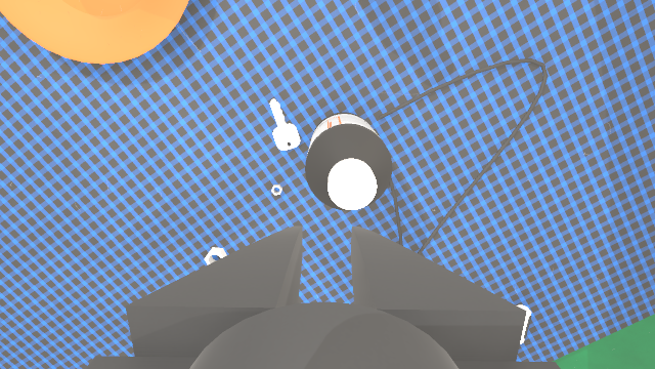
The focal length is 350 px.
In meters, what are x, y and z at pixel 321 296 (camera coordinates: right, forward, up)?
(-0.006, 0.394, -0.125)

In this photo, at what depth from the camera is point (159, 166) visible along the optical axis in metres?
0.349

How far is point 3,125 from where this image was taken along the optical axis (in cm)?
33.7

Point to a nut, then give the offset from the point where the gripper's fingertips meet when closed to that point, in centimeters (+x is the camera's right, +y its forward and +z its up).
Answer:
[278,187], offset (-4.8, 20.7, 2.0)

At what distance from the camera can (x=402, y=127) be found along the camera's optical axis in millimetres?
337

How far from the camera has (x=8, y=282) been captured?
0.389m

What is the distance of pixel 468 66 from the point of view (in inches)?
12.62

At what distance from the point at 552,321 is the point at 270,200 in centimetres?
34.8

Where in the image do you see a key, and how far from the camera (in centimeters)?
(284,129), 33.5 centimeters

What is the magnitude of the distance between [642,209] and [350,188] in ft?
1.128

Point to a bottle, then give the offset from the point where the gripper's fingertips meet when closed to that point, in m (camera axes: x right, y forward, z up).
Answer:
(347, 158), offset (0.013, 0.083, 0.039)

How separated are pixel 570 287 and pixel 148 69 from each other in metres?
0.490

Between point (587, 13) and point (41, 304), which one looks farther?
point (41, 304)

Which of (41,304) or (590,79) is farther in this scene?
(41,304)

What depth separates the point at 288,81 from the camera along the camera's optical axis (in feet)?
1.066

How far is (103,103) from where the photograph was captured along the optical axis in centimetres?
33.1

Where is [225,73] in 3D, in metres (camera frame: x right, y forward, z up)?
(-0.093, 0.323, 0.102)

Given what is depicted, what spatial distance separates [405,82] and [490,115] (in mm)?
88

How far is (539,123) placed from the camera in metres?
0.336

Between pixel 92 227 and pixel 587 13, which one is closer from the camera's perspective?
pixel 587 13
